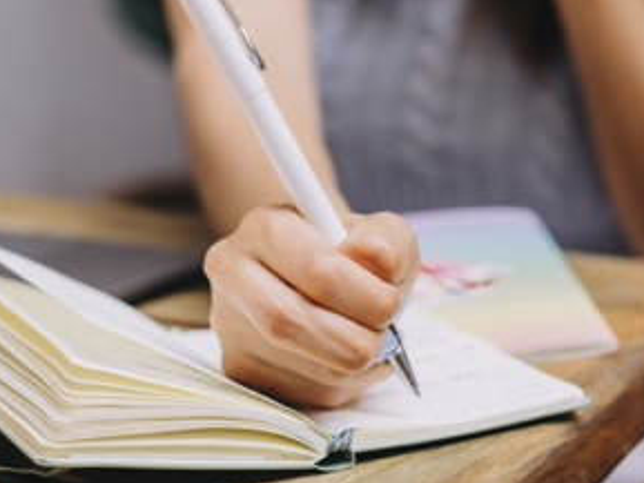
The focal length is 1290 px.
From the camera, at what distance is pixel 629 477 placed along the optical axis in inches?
33.8

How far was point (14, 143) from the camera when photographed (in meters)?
2.25

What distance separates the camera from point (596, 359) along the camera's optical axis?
58 cm

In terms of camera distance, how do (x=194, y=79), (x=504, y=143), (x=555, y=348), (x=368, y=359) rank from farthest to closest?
(x=504, y=143) → (x=194, y=79) → (x=555, y=348) → (x=368, y=359)

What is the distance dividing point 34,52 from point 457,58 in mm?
1359

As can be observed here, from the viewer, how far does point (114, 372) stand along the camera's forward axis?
0.44 m

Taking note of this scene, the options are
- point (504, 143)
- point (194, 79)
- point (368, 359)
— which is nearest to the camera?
point (368, 359)

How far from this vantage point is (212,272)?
1.61 ft

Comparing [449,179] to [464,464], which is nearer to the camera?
[464,464]

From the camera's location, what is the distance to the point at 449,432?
47 cm

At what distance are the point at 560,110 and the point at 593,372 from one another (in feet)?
1.83

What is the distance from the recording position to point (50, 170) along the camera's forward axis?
2.35m

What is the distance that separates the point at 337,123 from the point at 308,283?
687 millimetres

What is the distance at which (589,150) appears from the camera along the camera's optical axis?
42.5 inches

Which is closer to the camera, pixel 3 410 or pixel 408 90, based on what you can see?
pixel 3 410

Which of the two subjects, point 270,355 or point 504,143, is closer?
point 270,355

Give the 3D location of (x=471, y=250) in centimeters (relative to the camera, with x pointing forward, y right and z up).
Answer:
(70, 8, 0)

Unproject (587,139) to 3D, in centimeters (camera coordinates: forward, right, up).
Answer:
(108, 22, 9)

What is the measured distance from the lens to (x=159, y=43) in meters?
2.12

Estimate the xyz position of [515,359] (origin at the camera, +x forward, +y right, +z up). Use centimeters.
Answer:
(55, 8, -5)

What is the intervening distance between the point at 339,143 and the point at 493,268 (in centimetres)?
47

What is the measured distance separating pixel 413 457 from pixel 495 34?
0.68 m

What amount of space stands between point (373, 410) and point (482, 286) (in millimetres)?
180
